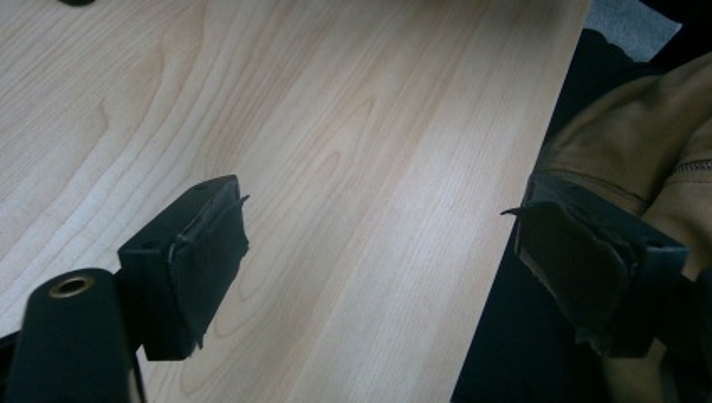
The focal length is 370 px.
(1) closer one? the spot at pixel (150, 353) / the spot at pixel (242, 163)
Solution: The spot at pixel (150, 353).
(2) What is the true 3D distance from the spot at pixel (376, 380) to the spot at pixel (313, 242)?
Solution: 8.5 centimeters.
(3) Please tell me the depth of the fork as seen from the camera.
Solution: This photo doesn't show any fork.
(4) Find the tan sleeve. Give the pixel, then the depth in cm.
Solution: (622, 151), 30.7 centimeters
